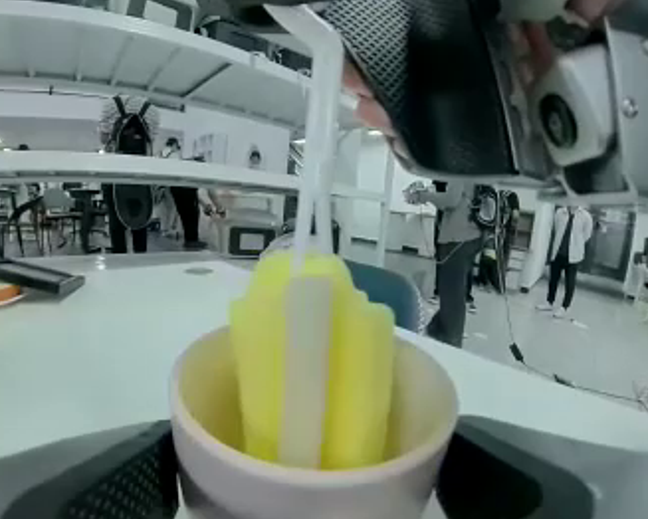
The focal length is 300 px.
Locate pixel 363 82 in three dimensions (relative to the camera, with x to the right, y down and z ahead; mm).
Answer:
(16, -71, 112)

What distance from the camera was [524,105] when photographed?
108mm

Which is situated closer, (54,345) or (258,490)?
(258,490)

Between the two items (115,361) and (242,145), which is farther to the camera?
(242,145)

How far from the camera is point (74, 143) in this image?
14.950 feet

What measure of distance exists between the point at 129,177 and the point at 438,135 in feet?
3.515

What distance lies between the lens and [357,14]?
0.357 ft

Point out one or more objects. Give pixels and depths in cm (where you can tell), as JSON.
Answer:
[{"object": "desk", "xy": [86, 355], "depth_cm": 22.6}, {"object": "yellow brush", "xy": [316, 355]}, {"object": "white cup", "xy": [312, 474]}]

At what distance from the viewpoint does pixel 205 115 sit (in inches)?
208.69

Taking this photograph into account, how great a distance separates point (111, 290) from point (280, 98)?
4.054 feet

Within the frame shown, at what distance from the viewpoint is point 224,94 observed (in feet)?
4.347

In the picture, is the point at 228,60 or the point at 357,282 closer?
the point at 357,282

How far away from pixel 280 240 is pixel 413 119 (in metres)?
1.414

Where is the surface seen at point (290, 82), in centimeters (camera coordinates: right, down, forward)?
(-13.0, -71.2, 111.1)

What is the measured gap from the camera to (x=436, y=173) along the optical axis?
0.399 feet

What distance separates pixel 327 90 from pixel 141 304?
0.391 metres

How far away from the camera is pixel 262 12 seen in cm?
9.8

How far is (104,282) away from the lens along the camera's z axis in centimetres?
44.7
